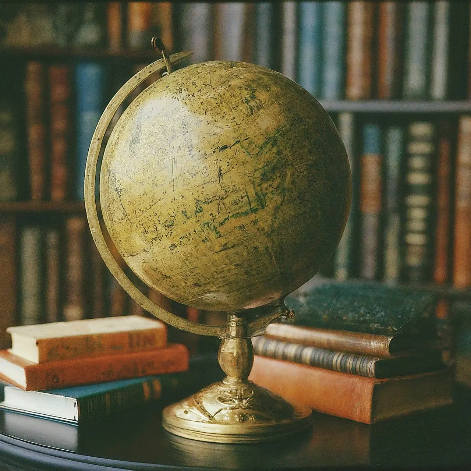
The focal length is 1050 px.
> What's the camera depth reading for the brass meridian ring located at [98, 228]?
~109.3 centimetres
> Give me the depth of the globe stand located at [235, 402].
~107.0 centimetres
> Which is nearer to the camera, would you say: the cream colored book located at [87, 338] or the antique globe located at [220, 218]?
the antique globe
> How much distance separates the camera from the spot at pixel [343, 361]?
~115.1 centimetres
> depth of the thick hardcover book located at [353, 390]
~112.7 centimetres
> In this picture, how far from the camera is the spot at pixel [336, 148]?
~105.4 centimetres
